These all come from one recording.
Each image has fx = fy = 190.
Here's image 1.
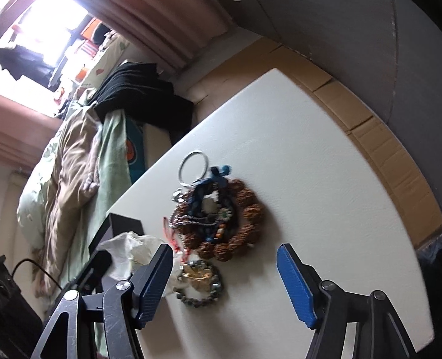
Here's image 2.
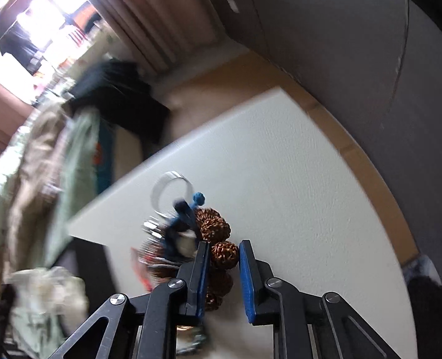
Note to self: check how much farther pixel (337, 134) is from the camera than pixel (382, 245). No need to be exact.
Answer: The gap is 514 millimeters.
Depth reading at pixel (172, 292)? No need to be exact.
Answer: Looks like 67 millimeters.
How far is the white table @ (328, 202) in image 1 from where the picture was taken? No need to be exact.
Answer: 145 millimeters, roughly.
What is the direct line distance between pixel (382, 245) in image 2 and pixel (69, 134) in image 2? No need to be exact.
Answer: That's roughly 778 millimeters.
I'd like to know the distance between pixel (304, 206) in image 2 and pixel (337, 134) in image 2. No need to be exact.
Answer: Close to 631 millimeters.
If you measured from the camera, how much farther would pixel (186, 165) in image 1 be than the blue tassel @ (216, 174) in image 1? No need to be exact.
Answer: 73 millimeters, approximately.
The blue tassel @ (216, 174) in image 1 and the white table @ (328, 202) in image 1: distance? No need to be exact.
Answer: Roughly 111 millimeters.
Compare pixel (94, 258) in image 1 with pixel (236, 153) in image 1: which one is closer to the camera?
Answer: Pixel (94, 258) in image 1 is the nearer one.
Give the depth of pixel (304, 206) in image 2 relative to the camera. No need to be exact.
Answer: I'd estimate 152 millimeters.
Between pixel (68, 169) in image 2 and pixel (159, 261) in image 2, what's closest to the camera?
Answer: Pixel (159, 261) in image 2 sits closer.
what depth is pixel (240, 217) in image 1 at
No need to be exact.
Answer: Around 183 millimeters.
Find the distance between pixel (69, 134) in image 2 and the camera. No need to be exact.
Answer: 487 millimeters from the camera.
